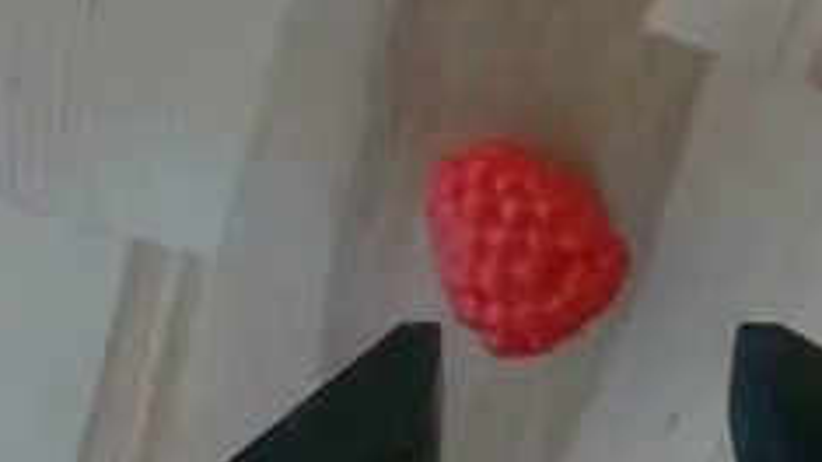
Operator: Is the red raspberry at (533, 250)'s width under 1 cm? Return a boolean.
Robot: False
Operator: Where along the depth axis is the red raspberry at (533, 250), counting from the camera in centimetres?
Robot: 14.1 cm.
